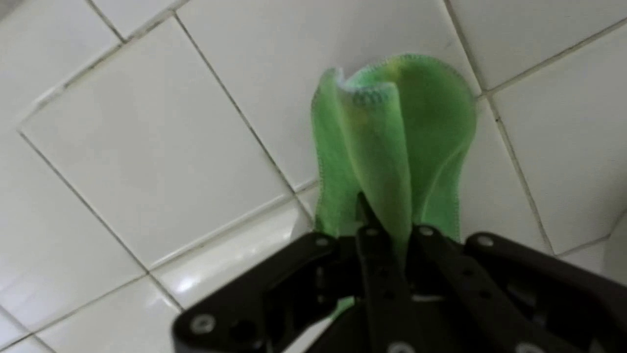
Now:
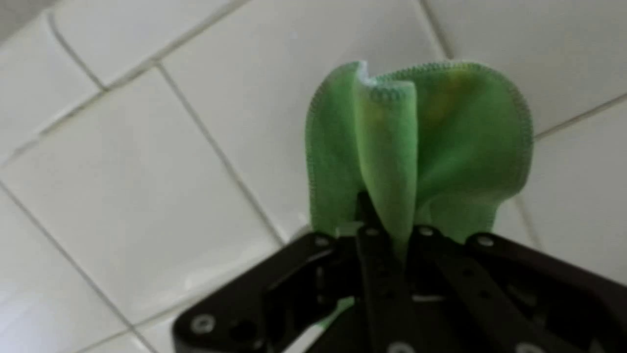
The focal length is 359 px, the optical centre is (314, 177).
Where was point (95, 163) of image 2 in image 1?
[114, 114]
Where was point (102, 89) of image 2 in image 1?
[121, 41]
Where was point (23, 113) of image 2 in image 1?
[46, 65]
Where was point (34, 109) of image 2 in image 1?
[56, 62]
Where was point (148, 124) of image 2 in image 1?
[165, 74]
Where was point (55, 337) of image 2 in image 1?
[78, 285]
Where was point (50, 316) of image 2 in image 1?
[73, 265]
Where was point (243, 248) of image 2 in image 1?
[254, 193]
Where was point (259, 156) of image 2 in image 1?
[268, 103]
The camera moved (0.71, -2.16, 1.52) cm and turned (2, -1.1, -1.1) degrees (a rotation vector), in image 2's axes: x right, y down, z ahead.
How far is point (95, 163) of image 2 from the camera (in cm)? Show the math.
In image 1: (114, 114)
Lens distortion: small
Without the rotation = (114, 114) rotated by (-2, 1.1, 1.1) degrees = (125, 124)
Disparity in y = 124 - 163 = -39 px
Pixels from centre = 124 - 177 = -53 px
Depth = (focal length × move down - pixels from centre × move ahead) / disparity = (359 × (-2.16) - (-53) × 1.52) / (-39) = (-775.44 - (-80.56)) / (-39) = -694.88 / (-39) = 17.8 cm
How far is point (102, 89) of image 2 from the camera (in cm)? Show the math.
In image 1: (121, 41)
Lens distortion: small
Without the rotation = (121, 41) rotated by (-2, 1.1, 1.1) degrees = (135, 53)
Disparity in y = 53 - 89 = -36 px
Pixels from centre = 53 - 177 = -124 px
Depth = (focal length × move down - pixels from centre × move ahead) / disparity = (359 × (-2.16) - (-124) × 1.52) / (-36) = (-775.44 - (-188.48)) / (-36) = -586.96 / (-36) = 16.3 cm
